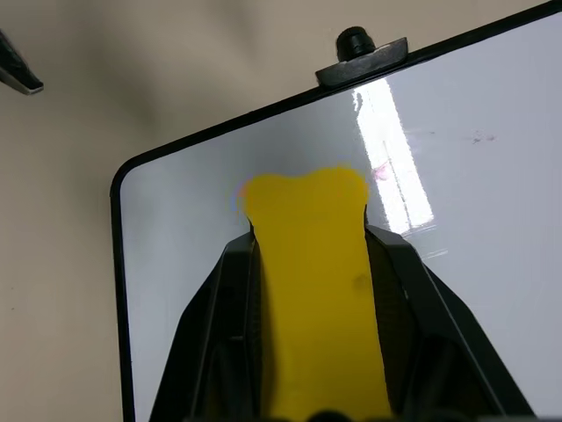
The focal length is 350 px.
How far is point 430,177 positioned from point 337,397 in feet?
0.223

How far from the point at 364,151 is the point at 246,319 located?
0.226ft

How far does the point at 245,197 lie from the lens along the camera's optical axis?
9.9 cm

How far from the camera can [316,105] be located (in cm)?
11.5

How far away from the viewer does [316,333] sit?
3.26 inches

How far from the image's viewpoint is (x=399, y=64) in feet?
0.360

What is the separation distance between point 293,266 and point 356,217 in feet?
0.071

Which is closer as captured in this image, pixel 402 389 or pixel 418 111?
pixel 402 389

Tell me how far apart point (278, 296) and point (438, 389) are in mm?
39

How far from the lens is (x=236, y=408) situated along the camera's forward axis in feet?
0.214

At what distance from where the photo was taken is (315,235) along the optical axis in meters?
0.092

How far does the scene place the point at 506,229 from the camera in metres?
0.098

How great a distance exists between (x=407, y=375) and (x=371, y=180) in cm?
6.0

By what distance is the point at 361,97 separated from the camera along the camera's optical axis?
112 mm

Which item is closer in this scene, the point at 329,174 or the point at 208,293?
the point at 208,293

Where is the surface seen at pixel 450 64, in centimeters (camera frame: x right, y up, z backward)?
(5.5, 4.6, -10.7)

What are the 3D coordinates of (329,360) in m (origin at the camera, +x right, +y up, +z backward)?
(0.012, -0.035, -0.080)

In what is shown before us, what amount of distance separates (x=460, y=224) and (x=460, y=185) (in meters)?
0.012

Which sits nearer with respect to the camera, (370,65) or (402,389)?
(402,389)

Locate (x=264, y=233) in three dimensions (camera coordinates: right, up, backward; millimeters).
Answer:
(-3, -6, -93)

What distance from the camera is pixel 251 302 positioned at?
70mm
